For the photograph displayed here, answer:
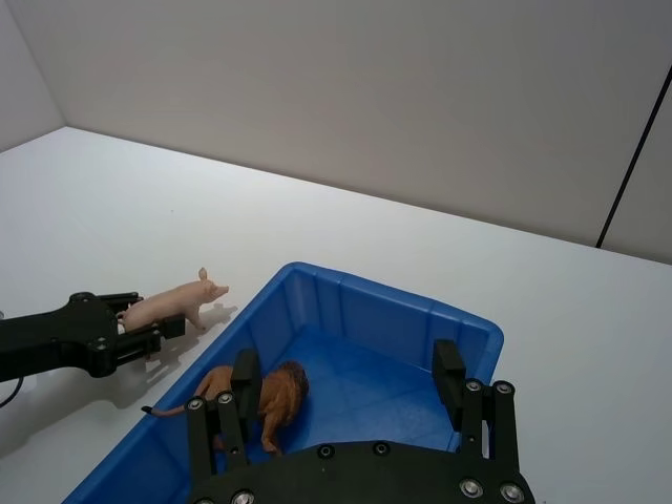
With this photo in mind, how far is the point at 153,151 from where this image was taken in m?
0.70

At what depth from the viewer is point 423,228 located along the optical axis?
0.49 meters

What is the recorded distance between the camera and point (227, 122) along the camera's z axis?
61.8cm

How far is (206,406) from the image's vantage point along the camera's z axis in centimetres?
14.1

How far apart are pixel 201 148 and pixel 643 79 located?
0.59 metres

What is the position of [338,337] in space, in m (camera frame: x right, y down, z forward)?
(0.003, 0.076, 0.368)

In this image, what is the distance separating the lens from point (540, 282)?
0.41 meters

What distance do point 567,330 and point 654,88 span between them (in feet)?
0.72

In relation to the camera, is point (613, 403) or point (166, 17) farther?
point (166, 17)

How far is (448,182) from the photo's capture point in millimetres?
498

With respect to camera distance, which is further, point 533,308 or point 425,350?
point 533,308

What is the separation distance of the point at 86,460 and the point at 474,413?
30.6 centimetres

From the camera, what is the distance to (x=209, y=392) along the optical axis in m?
0.27

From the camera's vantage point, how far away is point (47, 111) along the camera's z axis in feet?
2.59

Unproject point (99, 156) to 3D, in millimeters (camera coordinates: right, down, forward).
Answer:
(-402, -163, 700)

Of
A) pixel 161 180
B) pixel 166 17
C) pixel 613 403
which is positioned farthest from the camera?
pixel 161 180

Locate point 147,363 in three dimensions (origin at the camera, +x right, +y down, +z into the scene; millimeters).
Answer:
(-169, 101, 371)

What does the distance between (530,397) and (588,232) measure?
223 mm

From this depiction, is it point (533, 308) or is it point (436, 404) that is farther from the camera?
point (533, 308)

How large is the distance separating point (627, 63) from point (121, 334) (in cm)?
47.8

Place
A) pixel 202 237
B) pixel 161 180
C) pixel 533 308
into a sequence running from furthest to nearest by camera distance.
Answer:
pixel 161 180 > pixel 202 237 > pixel 533 308

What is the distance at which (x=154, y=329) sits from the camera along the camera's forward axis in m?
0.34

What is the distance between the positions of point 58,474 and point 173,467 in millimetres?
104
